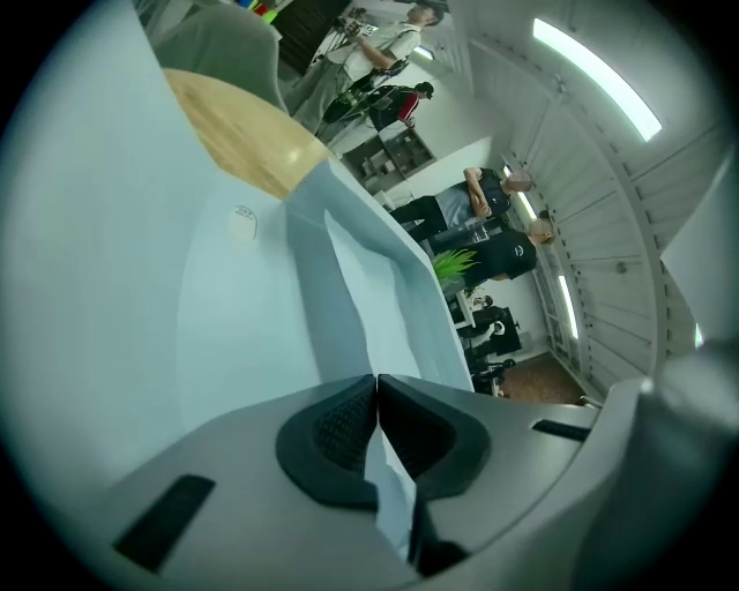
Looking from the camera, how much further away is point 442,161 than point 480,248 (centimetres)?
Just about 110 cm.
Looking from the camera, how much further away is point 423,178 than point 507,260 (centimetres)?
Just about 149 cm.
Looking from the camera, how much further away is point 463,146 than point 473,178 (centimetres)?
Just about 91 cm.
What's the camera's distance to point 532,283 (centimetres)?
Maybe 359 cm.
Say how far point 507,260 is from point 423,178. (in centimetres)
roughly 228 cm
